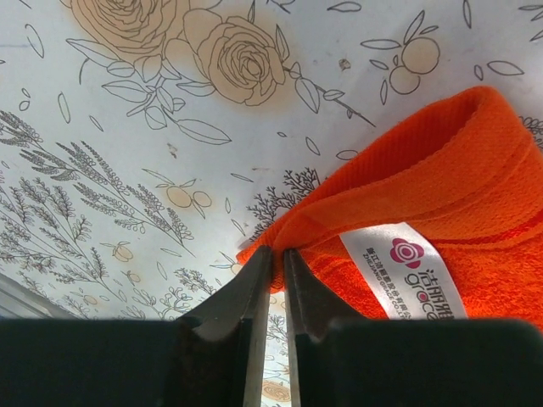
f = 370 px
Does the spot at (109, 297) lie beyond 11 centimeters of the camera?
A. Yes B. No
A. Yes
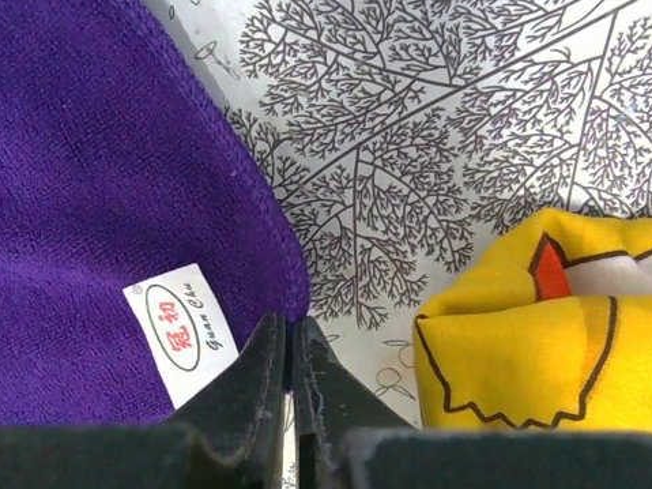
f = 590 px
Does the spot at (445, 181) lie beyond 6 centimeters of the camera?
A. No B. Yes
B. Yes
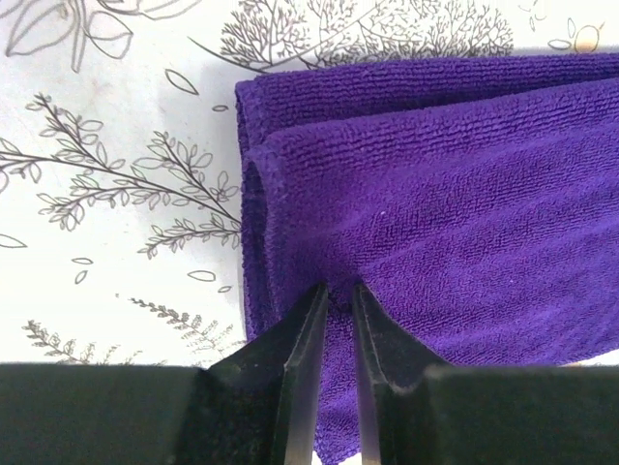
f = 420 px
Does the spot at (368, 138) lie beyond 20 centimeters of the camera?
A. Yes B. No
B. No
